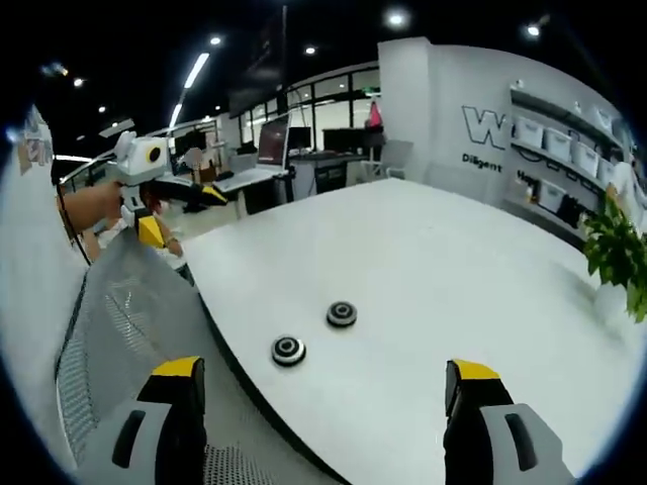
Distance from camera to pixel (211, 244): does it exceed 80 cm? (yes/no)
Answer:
no
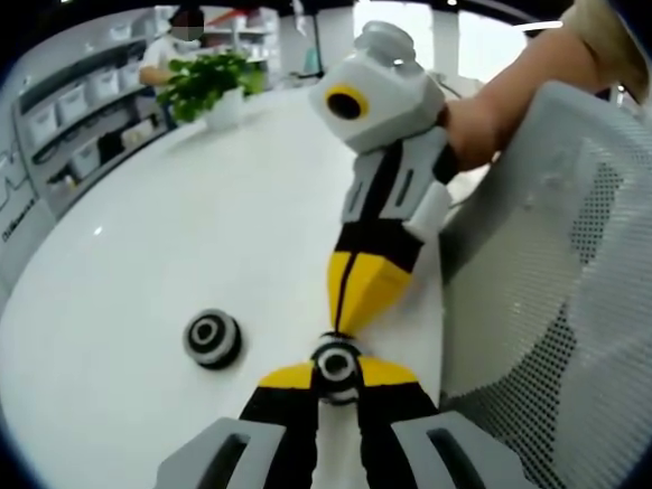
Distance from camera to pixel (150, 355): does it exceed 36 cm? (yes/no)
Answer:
no
